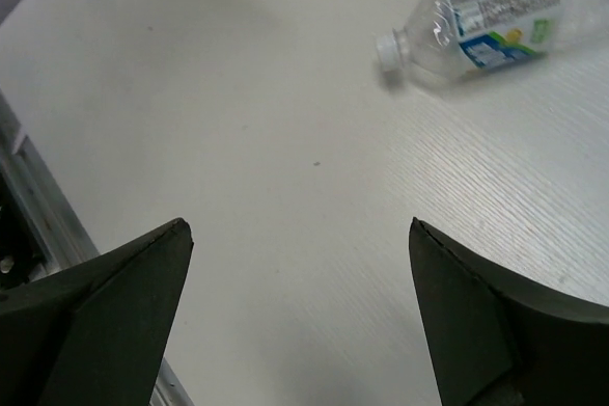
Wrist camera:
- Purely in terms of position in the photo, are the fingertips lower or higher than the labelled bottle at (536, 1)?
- The fingertips are lower in the photo.
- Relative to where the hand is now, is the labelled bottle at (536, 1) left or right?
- The labelled bottle at (536, 1) lies to the gripper's right.
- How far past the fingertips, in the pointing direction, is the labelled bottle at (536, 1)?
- The labelled bottle at (536, 1) lies ahead of the gripper tips, along the gripper axis, by 18.8 centimetres.
